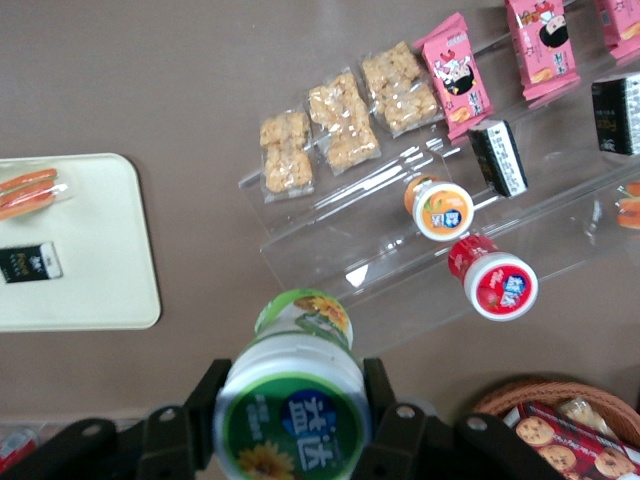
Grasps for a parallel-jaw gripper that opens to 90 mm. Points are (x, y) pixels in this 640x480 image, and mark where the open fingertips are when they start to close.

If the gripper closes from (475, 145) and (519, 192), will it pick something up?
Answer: No

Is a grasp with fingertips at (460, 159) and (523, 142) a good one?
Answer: Yes

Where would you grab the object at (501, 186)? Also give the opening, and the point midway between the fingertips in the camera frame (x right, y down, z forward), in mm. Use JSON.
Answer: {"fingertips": [[467, 172], [522, 144]], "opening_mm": 61, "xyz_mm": [177, -85, 399]}

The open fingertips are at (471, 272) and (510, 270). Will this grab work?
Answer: No

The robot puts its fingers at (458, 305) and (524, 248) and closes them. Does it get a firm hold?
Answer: Yes

